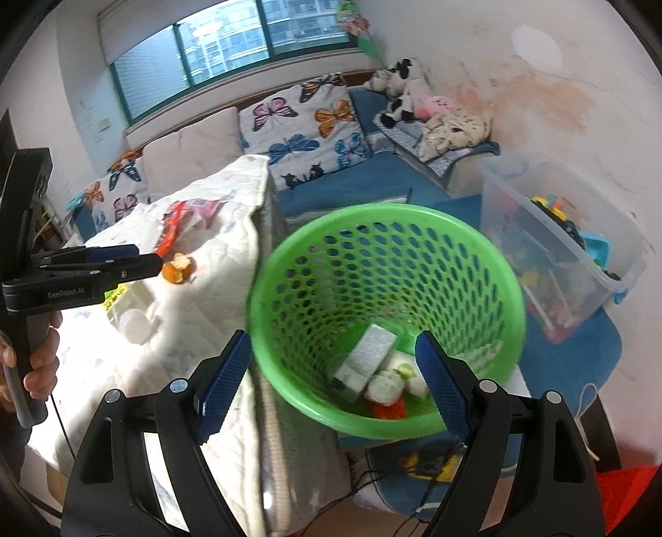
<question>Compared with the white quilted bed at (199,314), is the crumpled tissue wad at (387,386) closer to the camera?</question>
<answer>No</answer>
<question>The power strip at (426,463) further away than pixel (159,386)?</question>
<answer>Yes</answer>
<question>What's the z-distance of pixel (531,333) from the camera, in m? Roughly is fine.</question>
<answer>Approx. 0.42 meters</answer>
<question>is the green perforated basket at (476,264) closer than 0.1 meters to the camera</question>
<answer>No</answer>
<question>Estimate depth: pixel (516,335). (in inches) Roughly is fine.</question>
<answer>Approx. 7 inches</answer>
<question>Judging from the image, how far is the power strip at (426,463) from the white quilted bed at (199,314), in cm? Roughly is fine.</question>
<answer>Approx. 36 centimeters</answer>
